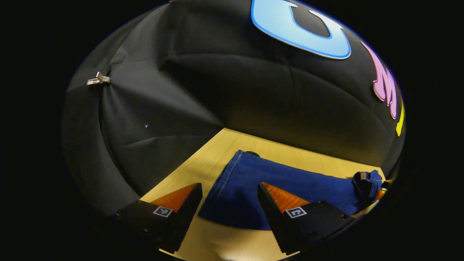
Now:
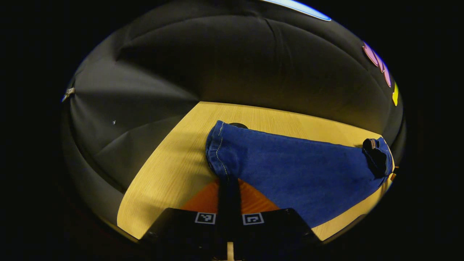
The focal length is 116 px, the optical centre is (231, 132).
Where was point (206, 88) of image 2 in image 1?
[232, 119]
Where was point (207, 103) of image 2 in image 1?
[230, 130]
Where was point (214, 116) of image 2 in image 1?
[235, 143]
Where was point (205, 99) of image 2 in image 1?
[229, 127]
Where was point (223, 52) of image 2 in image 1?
[252, 94]
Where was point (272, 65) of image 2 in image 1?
[287, 109]
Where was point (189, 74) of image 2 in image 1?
[221, 105]
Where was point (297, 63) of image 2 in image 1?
[307, 109]
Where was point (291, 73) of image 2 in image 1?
[301, 116]
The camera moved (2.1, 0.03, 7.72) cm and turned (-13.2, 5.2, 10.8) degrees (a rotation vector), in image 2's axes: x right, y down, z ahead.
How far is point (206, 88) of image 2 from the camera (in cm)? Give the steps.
Same point in image 1: (232, 119)
Lens distortion: too large to triangulate
Estimated depth ≈ 29.3 cm
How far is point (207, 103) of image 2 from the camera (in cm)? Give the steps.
Same point in image 1: (230, 130)
Lens distortion: too large to triangulate
Estimated depth ≈ 35.1 cm
